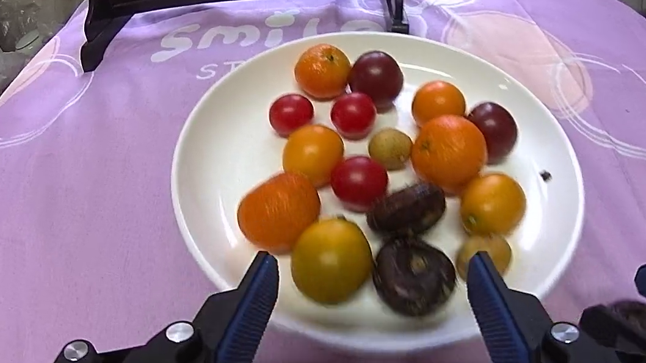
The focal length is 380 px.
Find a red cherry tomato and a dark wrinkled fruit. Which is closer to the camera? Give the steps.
Red cherry tomato: at (358, 181), depth ≈ 20.0 cm
Dark wrinkled fruit: at (412, 272), depth ≈ 17.0 cm
Compare the depths: 17.0 < 20.0
Closer to the camera: dark wrinkled fruit
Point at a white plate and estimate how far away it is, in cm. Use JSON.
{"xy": [229, 148], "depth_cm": 23.9}
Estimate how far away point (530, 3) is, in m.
0.422
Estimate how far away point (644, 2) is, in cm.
94.9
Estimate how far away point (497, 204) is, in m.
0.188
